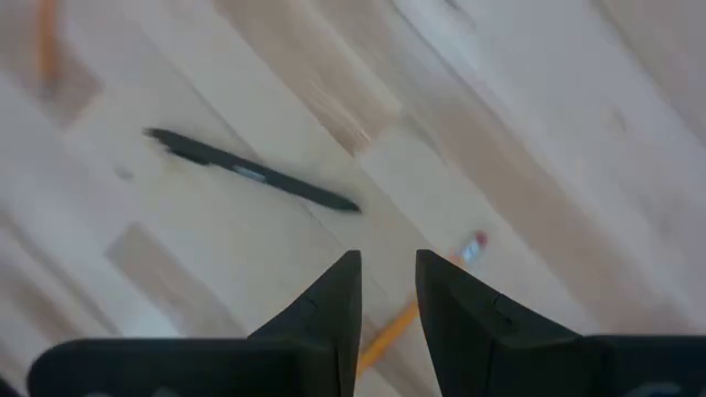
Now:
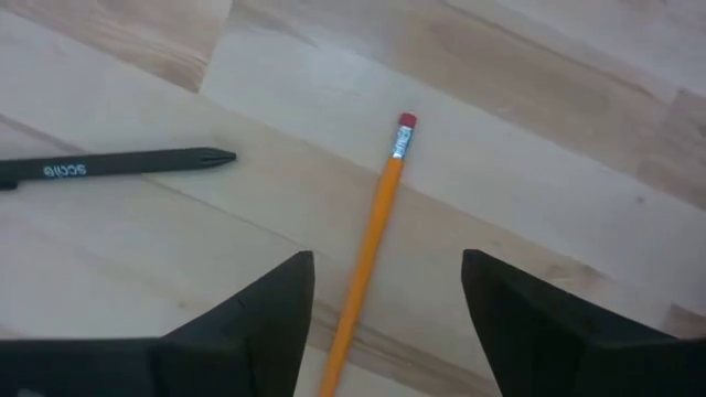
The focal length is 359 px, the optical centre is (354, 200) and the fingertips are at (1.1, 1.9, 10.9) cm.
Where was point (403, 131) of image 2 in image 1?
[474, 244]
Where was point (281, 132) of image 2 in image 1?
[397, 208]
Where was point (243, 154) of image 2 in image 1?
[365, 211]
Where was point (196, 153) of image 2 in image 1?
[338, 200]
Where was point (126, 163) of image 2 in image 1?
[291, 186]
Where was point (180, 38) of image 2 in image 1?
[359, 118]
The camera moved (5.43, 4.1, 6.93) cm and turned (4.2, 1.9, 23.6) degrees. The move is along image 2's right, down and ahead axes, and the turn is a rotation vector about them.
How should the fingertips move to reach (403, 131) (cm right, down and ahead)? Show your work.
Same point in image 1: (474, 244)
Lens distortion: small
With the camera's turn undone = (474, 244) rotated by (-4.2, -1.9, -23.6) degrees = (475, 220)
Disparity in y = 220 - 131 = 89 px
Pixels from centre = 220 - 200 = 20 px
Depth = (focal length * move down - pixels from centre * move ahead) / disparity = (359 * 4.1 - 20 * 6.93) / 89 = (1471.9 - 138.6) / 89 = 1333.3 / 89 = 15.0 cm
Right of the camera = (x - centre x) * depth / focal length = (403 - 354) * 15.0 / 359 = 2.0 cm
Down from the camera = (y - centre y) * depth / focal length = (131 - 200) * 15.0 / 359 = -2.9 cm
Offset = (right, down, depth) - fingertips = (2.0, -2.9, 15.0) - (1.1, 1.9, 10.9) = (0.9, -4.8, 4.1) cm
Is that point where the fingertips would close? no
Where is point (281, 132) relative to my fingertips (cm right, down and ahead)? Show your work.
Same point in image 1: (397, 208)
Lens distortion: small
With the camera's turn undone = (397, 208) rotated by (-4.2, -1.9, -23.6) degrees = (390, 218)
Disparity in x = 390 - 281 = 109 px
Pixels from centre = 390 - 354 = 36 px
Depth = (focal length * move right - pixels from centre * move ahead) / disparity = (359 * 5.43 - 36 * 6.93) / 109 = (1949.37 - 249.48) / 109 = 1699.89 / 109 = 15.6 cm
Right of the camera = (x - centre x) * depth / focal length = (281 - 354) * 15.6 / 359 = -3.2 cm
Down from the camera = (y - centre y) * depth / focal length = (132 - 200) * 15.6 / 359 = -3.0 cm
Offset = (right, down, depth) - fingertips = (-3.2, -3.0, 15.6) - (1.1, 1.9, 10.9) = (-4.3, -4.9, 4.7) cm
Is that point where the fingertips would close? no
